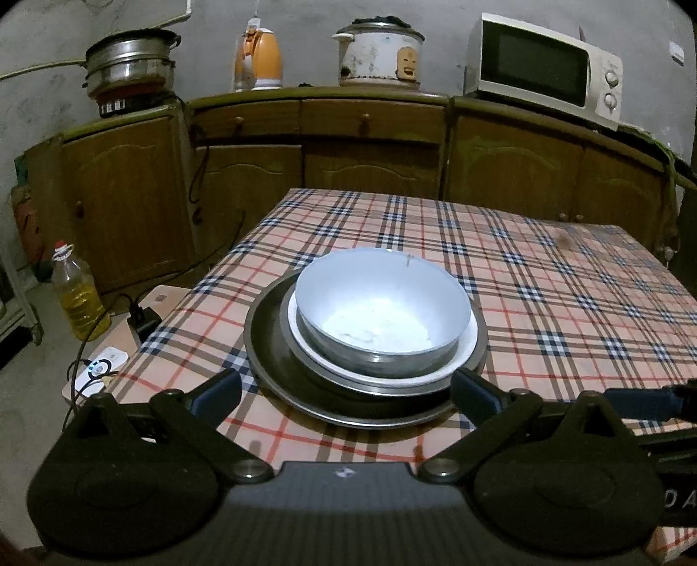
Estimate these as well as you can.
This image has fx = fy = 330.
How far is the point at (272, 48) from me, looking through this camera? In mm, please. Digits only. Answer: 792
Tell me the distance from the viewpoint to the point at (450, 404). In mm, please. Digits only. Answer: 215
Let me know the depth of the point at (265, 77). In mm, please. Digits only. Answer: 827
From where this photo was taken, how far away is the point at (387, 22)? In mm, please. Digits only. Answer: 710
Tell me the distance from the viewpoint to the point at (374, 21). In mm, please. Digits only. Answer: 714
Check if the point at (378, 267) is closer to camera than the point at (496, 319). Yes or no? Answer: Yes
